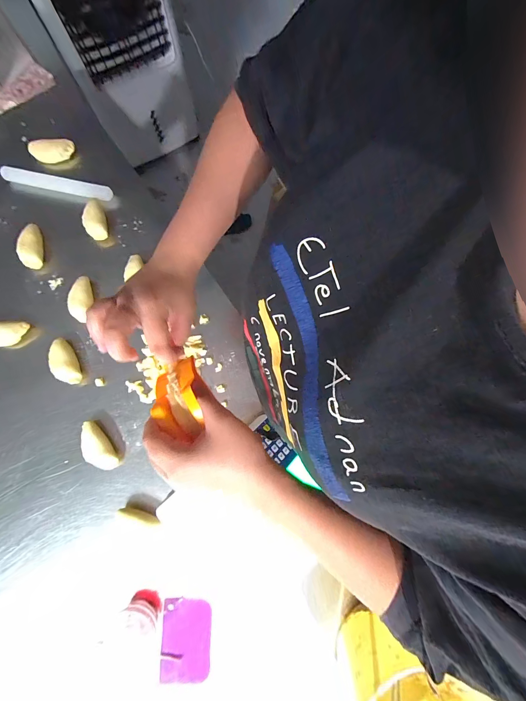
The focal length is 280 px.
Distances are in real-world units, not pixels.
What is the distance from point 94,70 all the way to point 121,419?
53.61 inches

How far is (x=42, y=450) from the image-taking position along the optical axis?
504 mm

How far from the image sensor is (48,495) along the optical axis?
493 mm

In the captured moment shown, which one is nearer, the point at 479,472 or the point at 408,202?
the point at 479,472

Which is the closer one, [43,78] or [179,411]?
[179,411]

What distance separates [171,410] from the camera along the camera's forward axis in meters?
0.26

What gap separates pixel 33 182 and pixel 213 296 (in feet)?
1.49

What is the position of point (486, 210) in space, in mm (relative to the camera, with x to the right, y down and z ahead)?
(104, -65, 130)

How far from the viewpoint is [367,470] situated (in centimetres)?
16.8

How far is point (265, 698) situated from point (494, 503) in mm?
764

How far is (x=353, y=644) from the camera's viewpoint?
40.0 cm

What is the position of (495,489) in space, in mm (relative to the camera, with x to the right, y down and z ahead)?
(102, 61, 125)

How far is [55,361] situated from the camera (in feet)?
1.66

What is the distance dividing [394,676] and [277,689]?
0.41 meters

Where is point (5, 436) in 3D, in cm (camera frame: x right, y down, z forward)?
(-47.0, 15.6, 51.5)

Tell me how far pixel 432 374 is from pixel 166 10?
161.9 centimetres

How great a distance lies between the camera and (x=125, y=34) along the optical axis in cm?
101.8

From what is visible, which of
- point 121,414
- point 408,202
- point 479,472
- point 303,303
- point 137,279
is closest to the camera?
point 479,472

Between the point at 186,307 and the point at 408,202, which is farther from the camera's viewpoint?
the point at 186,307

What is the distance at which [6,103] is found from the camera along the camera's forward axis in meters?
0.69

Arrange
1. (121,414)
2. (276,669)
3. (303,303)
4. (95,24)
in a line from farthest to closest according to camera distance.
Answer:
(95,24) → (276,669) → (121,414) → (303,303)

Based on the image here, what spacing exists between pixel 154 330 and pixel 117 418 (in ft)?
1.09

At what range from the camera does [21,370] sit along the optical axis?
53.5cm
